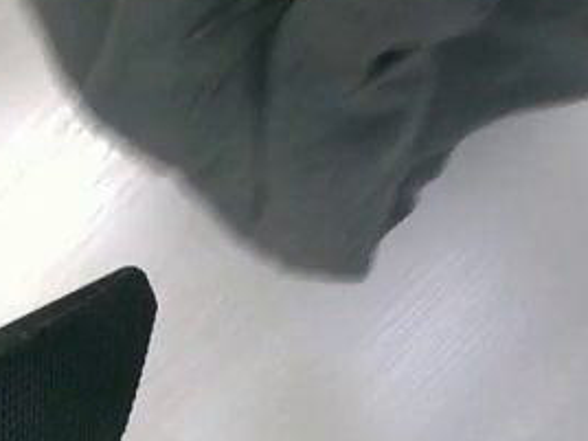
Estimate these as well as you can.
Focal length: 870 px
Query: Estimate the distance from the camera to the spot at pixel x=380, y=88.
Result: 0.276 m
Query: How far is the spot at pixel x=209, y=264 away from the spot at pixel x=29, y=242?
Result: 0.066 m
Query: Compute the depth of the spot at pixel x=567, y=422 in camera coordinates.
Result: 0.383 m
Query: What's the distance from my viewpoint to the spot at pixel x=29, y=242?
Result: 0.339 m
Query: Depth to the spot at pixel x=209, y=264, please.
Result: 0.347 m
